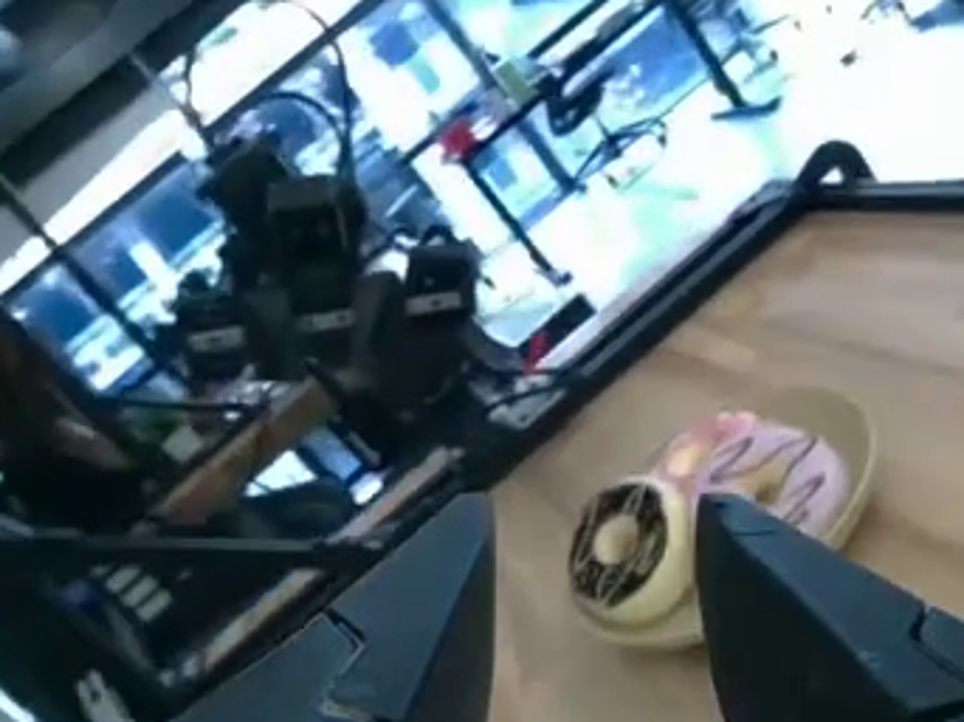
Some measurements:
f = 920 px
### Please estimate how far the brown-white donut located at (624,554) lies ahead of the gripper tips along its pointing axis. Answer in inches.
Roughly 13.7 in ahead of the tips.

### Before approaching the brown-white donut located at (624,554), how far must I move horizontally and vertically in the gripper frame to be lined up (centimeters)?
The gripper should go 4.3 cm right and 20.9 cm down.

